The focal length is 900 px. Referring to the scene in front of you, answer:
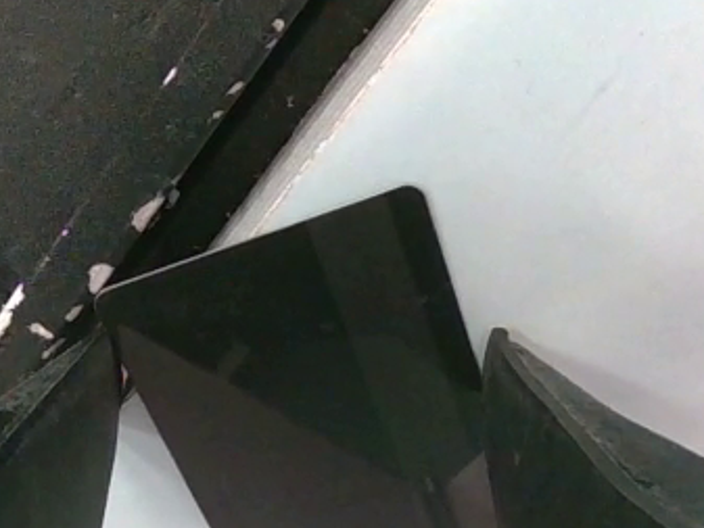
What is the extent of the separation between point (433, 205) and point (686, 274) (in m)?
0.045

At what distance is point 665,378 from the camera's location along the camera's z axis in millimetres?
159

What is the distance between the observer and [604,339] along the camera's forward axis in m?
0.153

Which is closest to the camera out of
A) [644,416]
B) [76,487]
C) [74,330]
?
[76,487]

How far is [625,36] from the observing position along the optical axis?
131mm

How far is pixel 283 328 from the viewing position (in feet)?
0.472

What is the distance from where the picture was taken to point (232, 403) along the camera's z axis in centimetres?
14.9

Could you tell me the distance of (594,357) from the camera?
0.507 feet

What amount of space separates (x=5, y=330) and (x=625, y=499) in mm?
95

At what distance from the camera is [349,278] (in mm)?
142

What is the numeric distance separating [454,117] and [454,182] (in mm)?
10

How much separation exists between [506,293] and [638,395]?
33mm

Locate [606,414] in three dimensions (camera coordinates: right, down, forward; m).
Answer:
(0.031, 0.018, 0.111)

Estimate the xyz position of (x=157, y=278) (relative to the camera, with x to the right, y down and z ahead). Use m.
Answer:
(-0.030, 0.002, 0.137)

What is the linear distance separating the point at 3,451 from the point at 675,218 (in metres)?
0.105

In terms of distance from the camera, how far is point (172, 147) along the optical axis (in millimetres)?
127

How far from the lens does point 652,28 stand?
0.428ft

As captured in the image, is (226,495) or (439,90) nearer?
(439,90)

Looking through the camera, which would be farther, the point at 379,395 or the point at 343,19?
the point at 379,395

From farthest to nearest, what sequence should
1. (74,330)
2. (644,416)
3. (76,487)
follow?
1. (644,416)
2. (74,330)
3. (76,487)

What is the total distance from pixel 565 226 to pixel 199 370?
0.205 ft

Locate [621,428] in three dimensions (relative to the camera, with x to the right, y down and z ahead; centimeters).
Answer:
(3.1, 1.9, 10.6)

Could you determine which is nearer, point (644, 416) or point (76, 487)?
point (76, 487)
